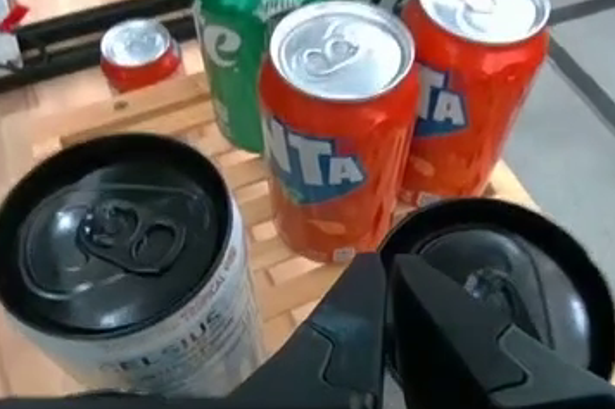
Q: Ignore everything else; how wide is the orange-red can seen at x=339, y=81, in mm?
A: 59 mm
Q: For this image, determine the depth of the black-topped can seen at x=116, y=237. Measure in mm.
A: 126 mm
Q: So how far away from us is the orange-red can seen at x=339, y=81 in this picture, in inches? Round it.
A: 8 in
